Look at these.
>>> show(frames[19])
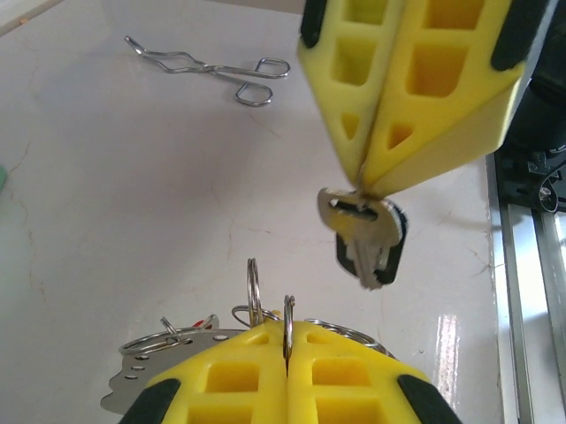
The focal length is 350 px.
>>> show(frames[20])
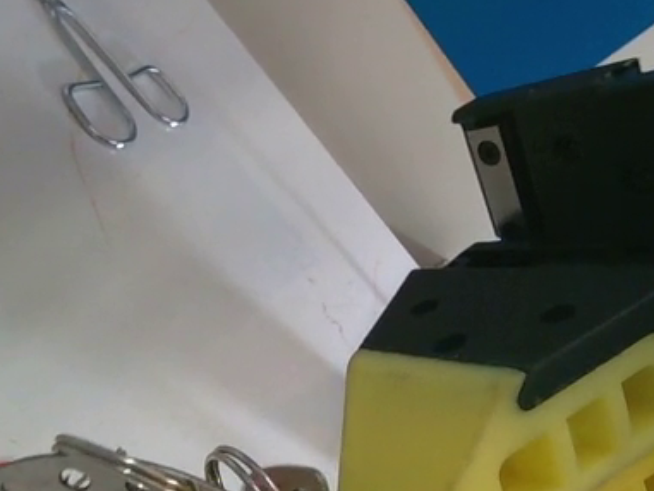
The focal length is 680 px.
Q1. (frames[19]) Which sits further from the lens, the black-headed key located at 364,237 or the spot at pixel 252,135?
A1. The spot at pixel 252,135.

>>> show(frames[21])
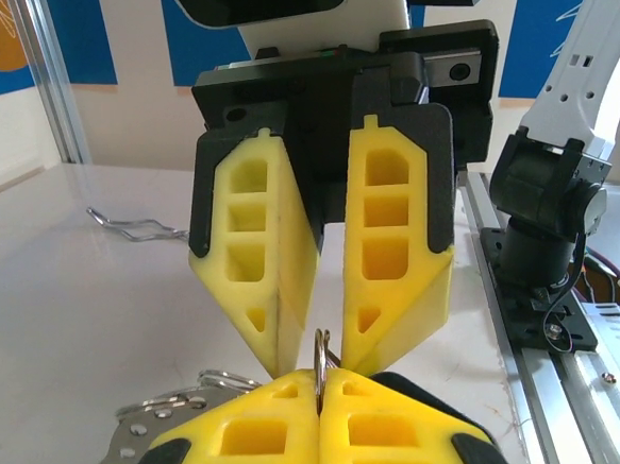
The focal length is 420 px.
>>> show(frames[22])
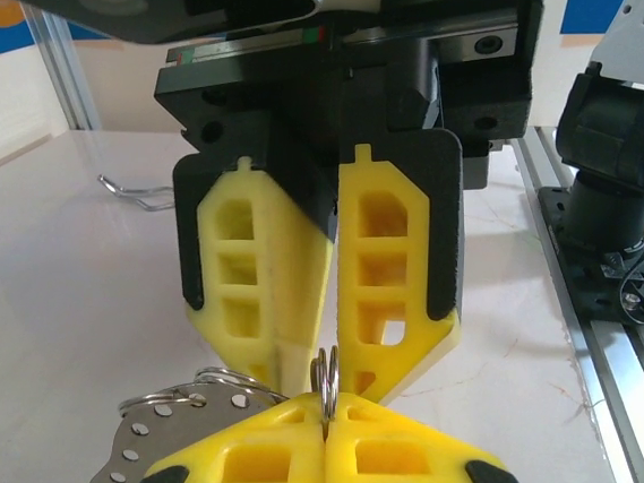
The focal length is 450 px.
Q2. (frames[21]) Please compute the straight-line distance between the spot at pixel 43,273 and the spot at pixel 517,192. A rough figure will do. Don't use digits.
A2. Forty-nine centimetres.

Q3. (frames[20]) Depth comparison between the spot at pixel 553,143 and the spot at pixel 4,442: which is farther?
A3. The spot at pixel 4,442.

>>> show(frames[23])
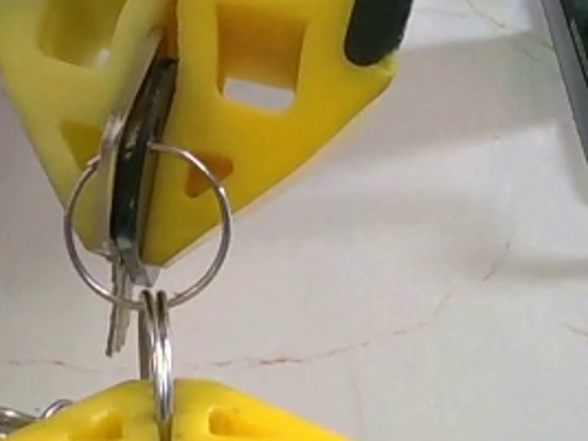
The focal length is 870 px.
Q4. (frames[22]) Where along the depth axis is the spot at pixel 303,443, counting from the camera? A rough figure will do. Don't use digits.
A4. Seven centimetres.

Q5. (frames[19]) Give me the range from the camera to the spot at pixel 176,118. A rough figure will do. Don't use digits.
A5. Forty-one centimetres.

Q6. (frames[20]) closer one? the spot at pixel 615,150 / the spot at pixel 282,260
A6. The spot at pixel 615,150.

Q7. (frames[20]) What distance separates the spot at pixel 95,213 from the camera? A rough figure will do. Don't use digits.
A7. Thirty-six centimetres.

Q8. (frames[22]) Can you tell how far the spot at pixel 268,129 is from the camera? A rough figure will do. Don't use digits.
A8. Eleven centimetres.

